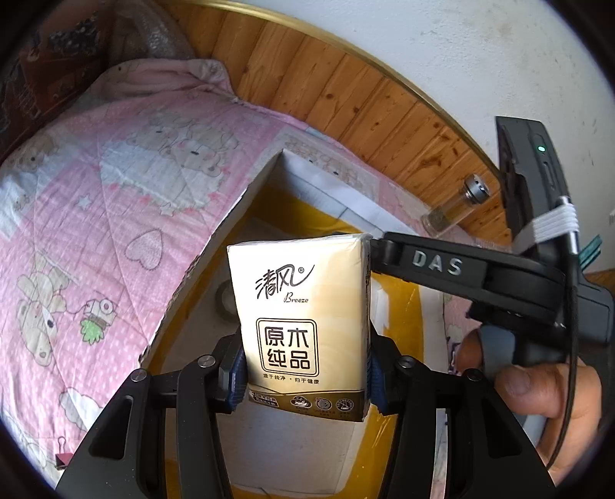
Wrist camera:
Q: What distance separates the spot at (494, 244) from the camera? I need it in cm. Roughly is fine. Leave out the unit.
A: 66
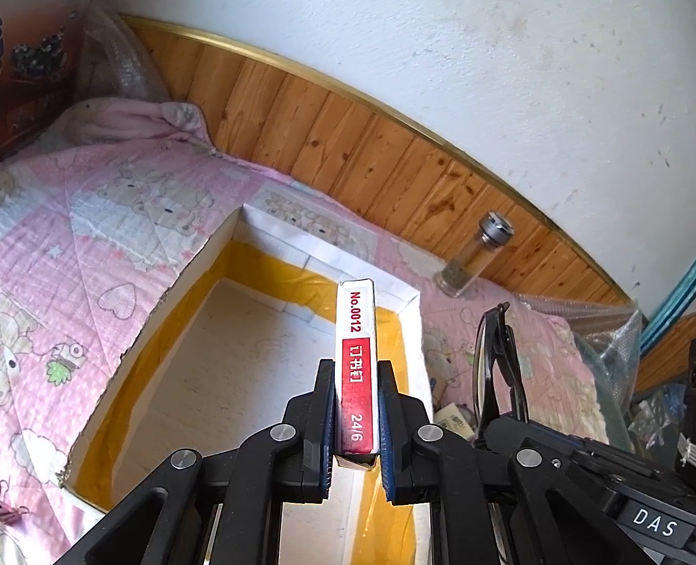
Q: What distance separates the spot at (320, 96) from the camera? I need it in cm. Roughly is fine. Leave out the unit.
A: 53
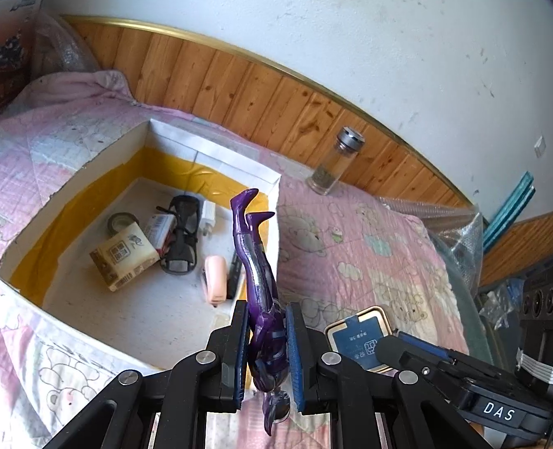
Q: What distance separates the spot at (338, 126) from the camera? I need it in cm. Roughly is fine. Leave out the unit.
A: 68
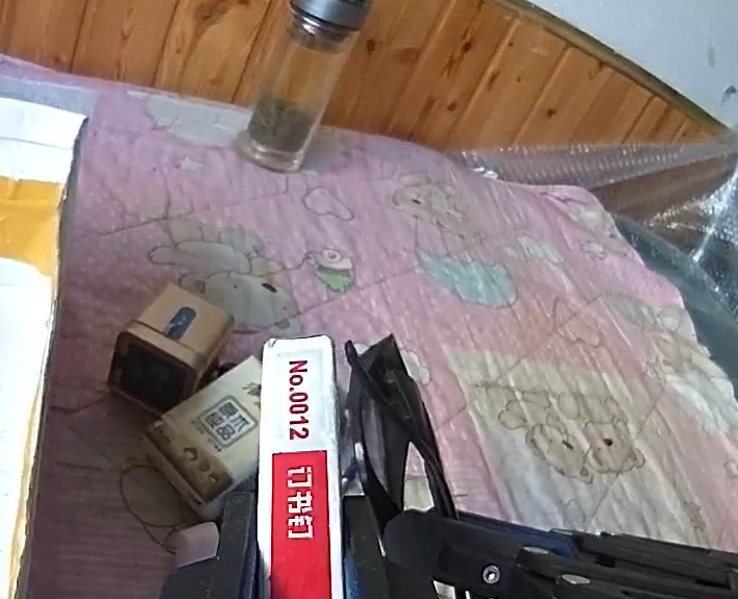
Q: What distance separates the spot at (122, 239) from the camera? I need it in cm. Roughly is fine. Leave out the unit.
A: 42
